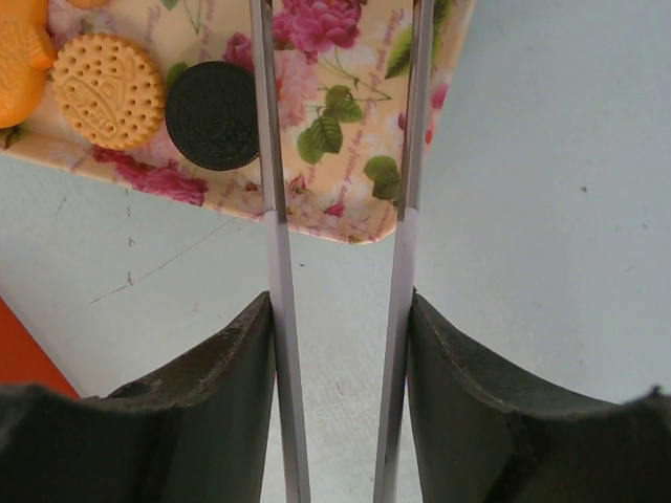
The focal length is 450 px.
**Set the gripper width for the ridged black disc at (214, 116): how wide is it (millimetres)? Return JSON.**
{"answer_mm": 39}

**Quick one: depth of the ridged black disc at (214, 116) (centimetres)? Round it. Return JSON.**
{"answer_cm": 19}

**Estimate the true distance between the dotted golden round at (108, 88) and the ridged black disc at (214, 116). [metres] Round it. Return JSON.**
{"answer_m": 0.05}

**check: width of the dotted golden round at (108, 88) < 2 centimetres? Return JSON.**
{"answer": false}

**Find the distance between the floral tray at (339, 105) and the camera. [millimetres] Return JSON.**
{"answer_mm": 200}

